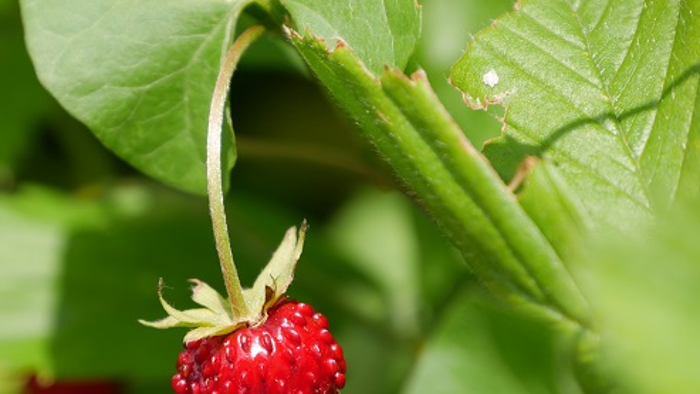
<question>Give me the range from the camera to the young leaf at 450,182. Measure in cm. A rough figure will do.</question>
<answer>12 cm.</answer>
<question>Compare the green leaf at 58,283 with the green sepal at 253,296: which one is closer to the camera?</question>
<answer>The green sepal.</answer>
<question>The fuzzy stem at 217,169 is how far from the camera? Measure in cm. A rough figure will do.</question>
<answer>12 cm.</answer>
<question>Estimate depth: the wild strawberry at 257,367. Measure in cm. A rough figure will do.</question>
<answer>12 cm.</answer>
